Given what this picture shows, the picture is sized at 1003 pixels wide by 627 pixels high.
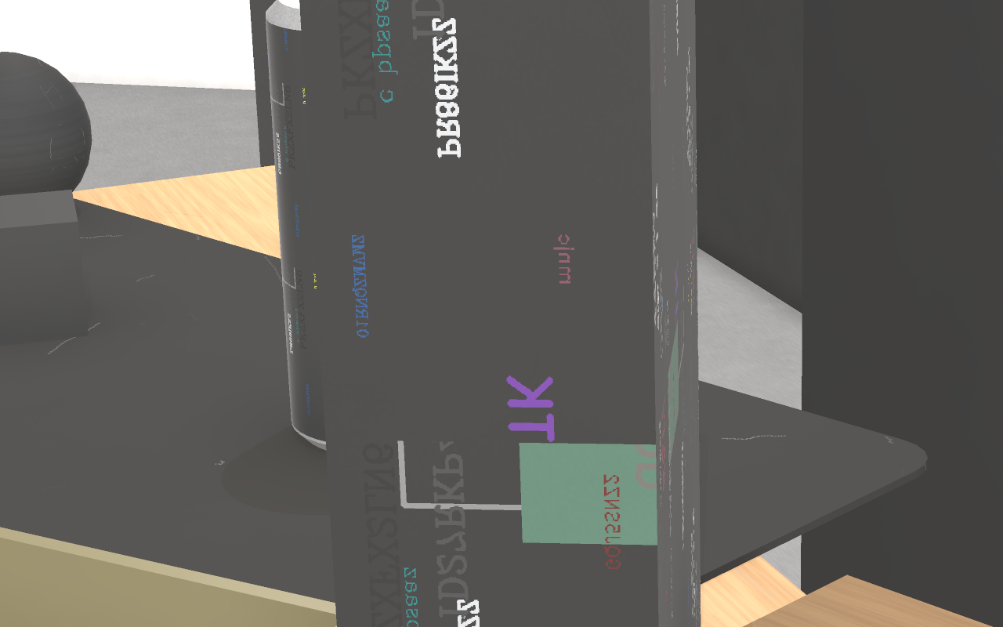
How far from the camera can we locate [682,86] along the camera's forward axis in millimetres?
517

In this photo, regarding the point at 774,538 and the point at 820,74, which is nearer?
the point at 774,538

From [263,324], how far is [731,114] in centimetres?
235.9

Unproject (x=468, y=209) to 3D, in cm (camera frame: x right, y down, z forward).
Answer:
(-0.6, -1.8, 43.5)

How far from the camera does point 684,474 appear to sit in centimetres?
53.7

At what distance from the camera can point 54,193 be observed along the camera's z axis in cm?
89.2

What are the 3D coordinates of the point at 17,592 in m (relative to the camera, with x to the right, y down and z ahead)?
(-0.112, 0.064, 0.589)

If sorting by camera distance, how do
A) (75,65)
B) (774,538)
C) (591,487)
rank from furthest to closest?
(75,65) → (774,538) → (591,487)

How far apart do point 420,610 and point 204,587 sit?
110 millimetres

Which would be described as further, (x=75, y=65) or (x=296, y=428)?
(x=75, y=65)

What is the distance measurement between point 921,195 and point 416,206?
0.676 meters

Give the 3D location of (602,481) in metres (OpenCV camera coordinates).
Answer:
(0.018, 0.030, 0.449)

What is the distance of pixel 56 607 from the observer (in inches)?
22.99

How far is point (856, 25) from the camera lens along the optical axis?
1.116 m

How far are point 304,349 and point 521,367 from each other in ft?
1.032

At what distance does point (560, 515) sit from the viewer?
1.482 ft

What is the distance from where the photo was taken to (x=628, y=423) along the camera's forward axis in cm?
44.5

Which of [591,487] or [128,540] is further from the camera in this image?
[128,540]

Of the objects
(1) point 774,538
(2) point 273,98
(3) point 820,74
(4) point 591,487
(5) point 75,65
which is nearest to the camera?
(4) point 591,487

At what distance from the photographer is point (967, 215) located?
1.050 meters

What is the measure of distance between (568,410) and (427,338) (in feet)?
0.090

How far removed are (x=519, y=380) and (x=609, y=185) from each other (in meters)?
0.039

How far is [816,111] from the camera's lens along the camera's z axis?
1.164m
